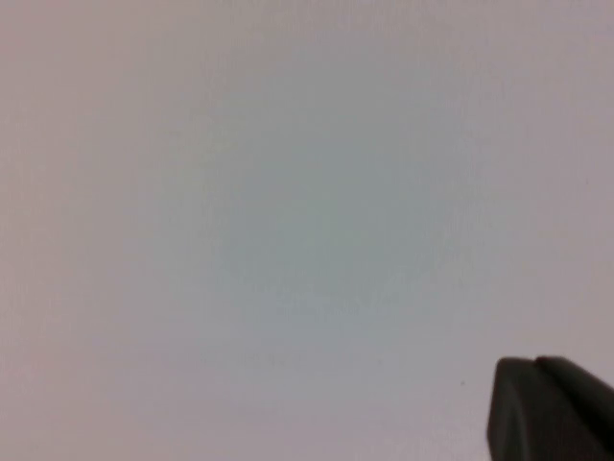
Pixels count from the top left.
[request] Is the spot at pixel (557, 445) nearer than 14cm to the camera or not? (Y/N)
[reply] Y.
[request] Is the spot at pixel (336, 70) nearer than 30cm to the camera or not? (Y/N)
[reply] N.
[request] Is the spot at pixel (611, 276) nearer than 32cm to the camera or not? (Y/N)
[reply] N.
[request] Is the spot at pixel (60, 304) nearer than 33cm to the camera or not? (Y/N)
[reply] N.
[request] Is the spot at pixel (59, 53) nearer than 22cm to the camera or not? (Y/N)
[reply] N.
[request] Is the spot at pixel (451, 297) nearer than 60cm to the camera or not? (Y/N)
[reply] Y.
